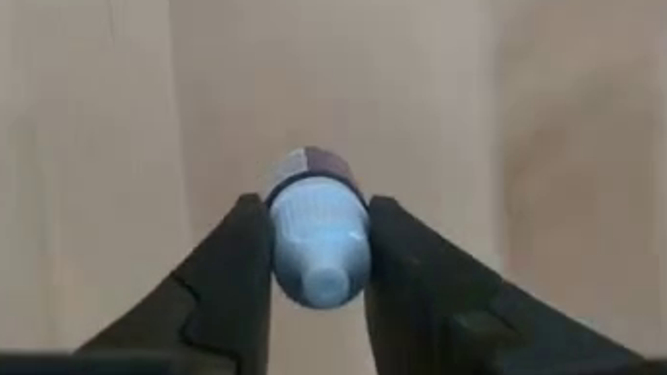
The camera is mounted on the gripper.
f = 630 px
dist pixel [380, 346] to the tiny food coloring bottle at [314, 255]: 2 cm
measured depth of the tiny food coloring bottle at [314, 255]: 9 cm
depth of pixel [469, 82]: 19 cm
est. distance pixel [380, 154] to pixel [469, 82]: 3 cm
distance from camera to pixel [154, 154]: 19 cm
